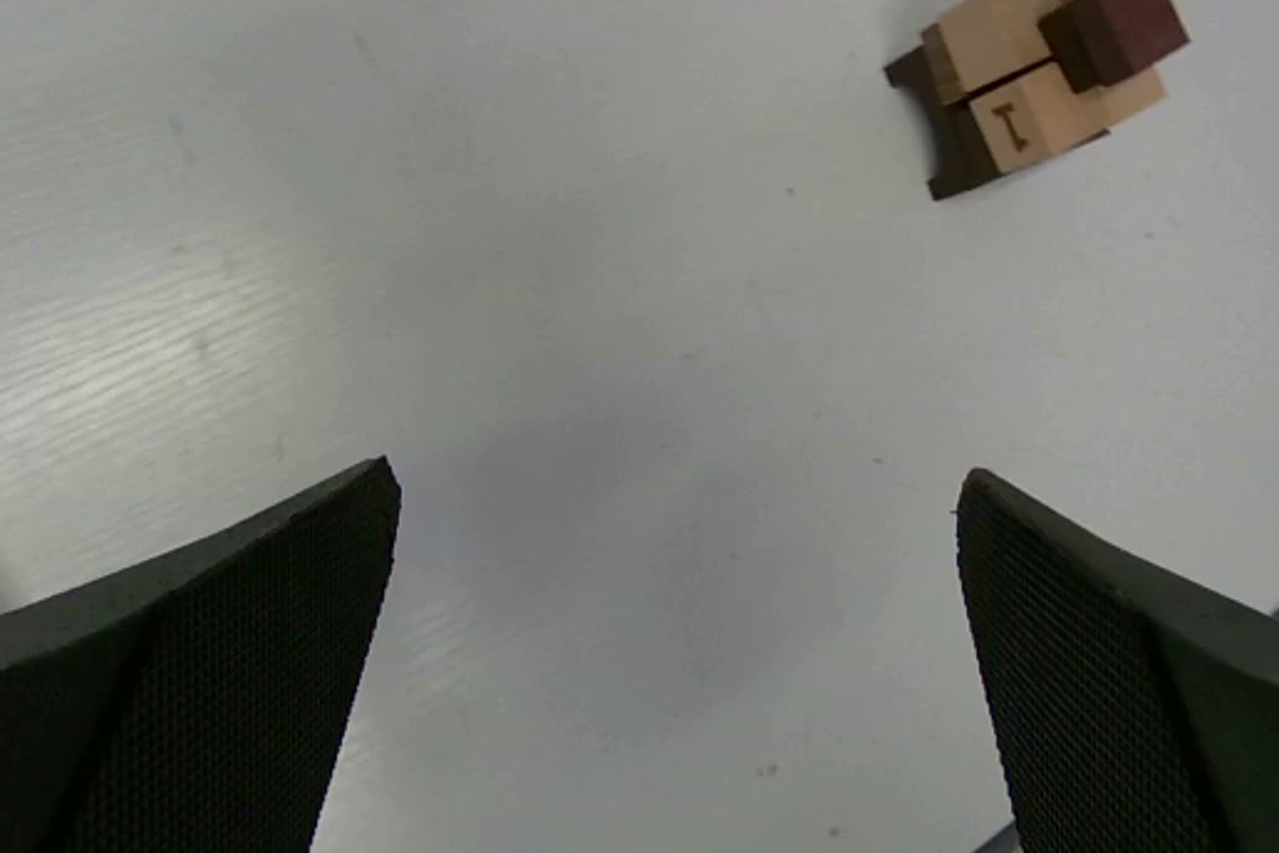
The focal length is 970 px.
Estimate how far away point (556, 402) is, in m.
0.344
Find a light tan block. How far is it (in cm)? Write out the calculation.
Position in the image: (1029, 117)
Edges: (987, 140), (1077, 97)
Span in pixels = √((1077 − 987)² + (140 − 97)²) = 100 px
Physical span ≈ 3.4 cm
Depth = focal length × physical span / span in pixels = 970 × 3.4 / 100 = 33.0 cm
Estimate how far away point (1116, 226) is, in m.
0.440
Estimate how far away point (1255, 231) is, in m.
0.472
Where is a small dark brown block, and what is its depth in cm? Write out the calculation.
Position in the image: (1129, 26)
Edges: (1082, 45), (1170, 4)
Span in pixels = √((1170 − 1082)² + (45 − 4)²) = 97 px
Physical span ≈ 3.1 cm
Depth = focal length × physical span / span in pixels = 970 × 3.1 / 97 = 31.0 cm
